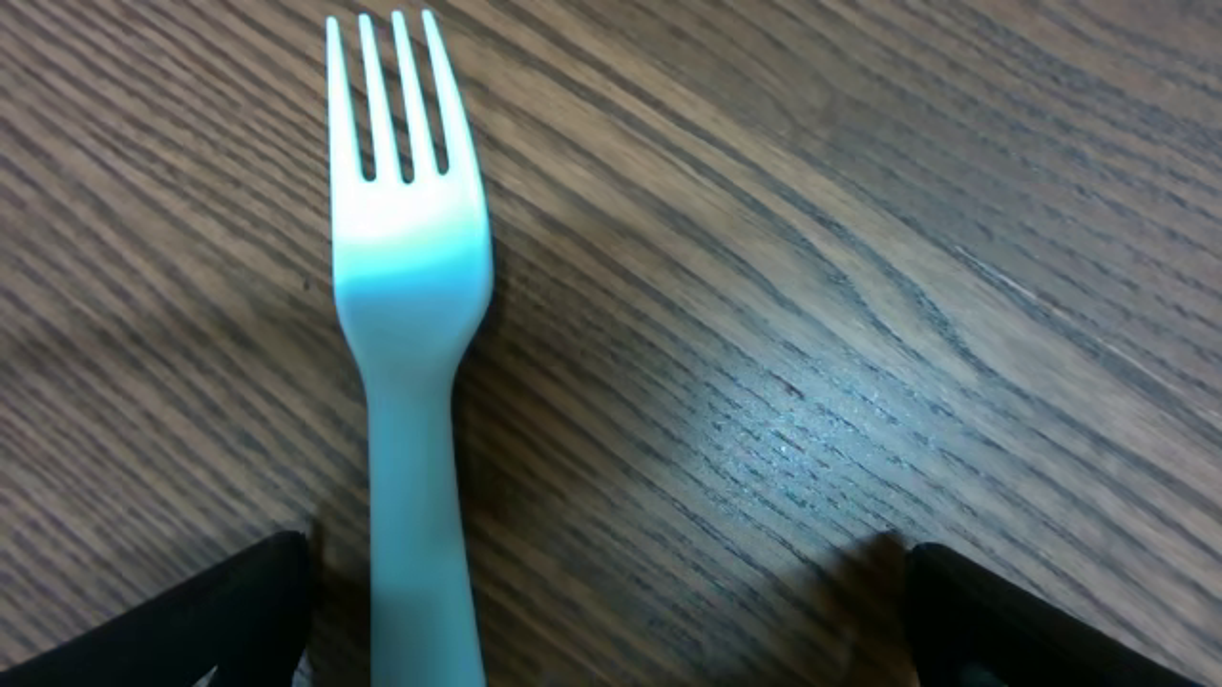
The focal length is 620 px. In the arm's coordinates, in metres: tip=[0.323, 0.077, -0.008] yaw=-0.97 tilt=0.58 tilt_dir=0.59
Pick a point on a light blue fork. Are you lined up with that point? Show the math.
Light blue fork: pixel (409, 228)
Going straight down, the gripper lands at: (607, 559)
Offset right in the image ~ -0.032 m
Offset up in the image ~ 0.052 m
Image right, in the arm's axes = (cos(yaw), sin(yaw)) = (cos(-0.97), sin(-0.97)) = (0.565, -0.825)
Image up, in the arm's axes = (-sin(yaw), cos(yaw)) = (0.825, 0.565)
Move = offset right * image right + offset up * image up = -0.032 * (0.565, -0.825) + 0.052 * (0.825, 0.565) = (0.025, 0.056) m
Goal = tip + move = (0.323, 0.077) + (0.025, 0.056) = (0.348, 0.133) m
Distance to move = sqrt(0.025**2 + 0.056**2) = 0.061 m
Lined up (within 0.02 m)? 0.061 >= 0.02, so no
